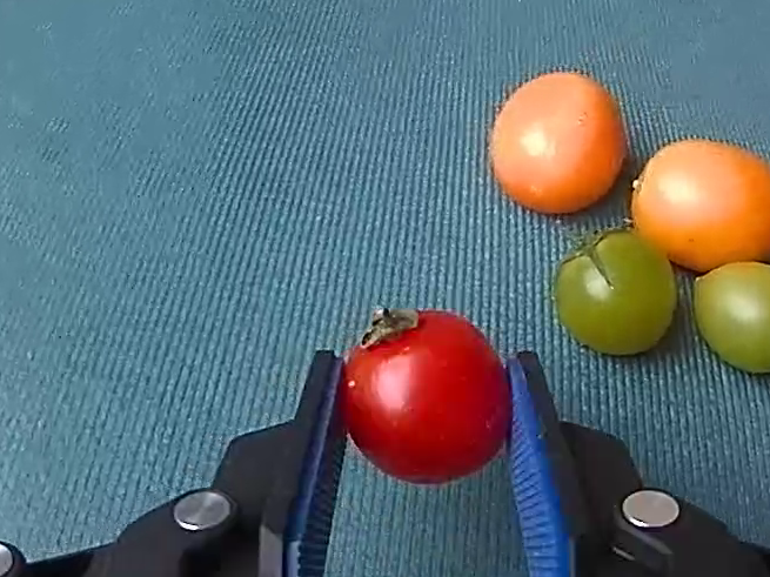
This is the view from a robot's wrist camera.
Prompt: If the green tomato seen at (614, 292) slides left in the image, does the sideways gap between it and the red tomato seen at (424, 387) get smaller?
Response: yes

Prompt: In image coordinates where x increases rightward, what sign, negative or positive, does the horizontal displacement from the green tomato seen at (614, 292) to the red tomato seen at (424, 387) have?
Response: negative

